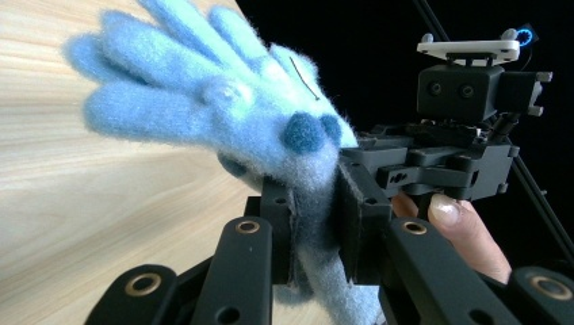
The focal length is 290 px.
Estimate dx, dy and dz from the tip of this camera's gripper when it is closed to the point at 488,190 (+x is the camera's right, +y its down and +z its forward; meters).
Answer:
(0.095, 0.007, 0.039)

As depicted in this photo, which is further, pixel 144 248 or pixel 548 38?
pixel 548 38

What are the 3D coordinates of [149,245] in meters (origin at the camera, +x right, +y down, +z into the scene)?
(-0.103, 0.062, 0.218)

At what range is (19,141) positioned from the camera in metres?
0.183

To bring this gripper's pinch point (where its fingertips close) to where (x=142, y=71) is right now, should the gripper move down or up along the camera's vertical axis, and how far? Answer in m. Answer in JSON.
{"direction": "up", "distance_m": 0.033}

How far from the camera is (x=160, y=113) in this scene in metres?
0.077

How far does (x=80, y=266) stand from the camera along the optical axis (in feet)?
0.583

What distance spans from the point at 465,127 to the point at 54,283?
0.261 metres

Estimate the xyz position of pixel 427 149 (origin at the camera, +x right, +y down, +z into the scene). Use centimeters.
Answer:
(6.9, -0.6, 14.5)

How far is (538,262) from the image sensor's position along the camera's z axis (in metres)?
1.215

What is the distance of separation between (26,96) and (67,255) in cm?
11.2

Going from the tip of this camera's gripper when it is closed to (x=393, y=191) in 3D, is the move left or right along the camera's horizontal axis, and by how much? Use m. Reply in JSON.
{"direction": "right", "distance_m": 0.040}

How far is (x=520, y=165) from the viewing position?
3.673 ft

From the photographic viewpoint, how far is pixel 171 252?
22.9 centimetres

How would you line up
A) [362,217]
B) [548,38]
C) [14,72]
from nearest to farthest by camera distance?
[362,217], [14,72], [548,38]

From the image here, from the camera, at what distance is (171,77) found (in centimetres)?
8.2

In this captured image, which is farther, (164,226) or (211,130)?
(164,226)

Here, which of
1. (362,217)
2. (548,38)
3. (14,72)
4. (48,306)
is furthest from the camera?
(548,38)

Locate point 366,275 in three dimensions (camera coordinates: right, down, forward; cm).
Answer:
(1.9, 2.7, 7.1)

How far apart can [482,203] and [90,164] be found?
4.598ft

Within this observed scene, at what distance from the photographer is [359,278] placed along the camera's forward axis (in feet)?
0.235

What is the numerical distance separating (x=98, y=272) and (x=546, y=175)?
1.431 meters

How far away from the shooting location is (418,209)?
0.168 meters

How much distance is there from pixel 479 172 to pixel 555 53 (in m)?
1.250

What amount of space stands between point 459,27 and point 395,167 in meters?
1.224

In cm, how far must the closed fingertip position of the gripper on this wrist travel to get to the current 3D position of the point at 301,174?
2.5

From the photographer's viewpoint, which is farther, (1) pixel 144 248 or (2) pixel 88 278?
(1) pixel 144 248
